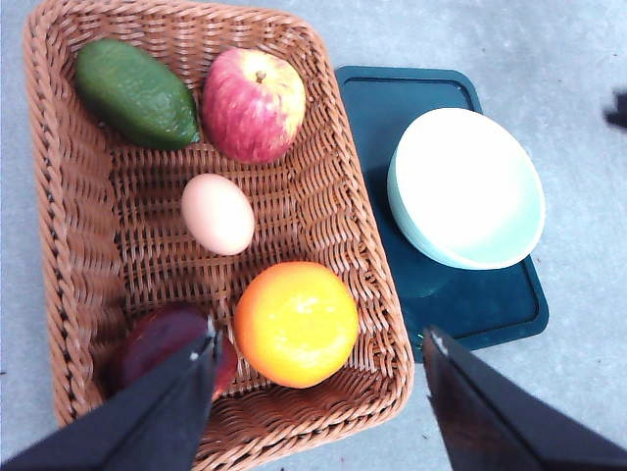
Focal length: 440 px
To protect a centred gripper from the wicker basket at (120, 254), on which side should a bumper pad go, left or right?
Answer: Left
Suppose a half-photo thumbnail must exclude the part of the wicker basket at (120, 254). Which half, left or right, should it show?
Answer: Right
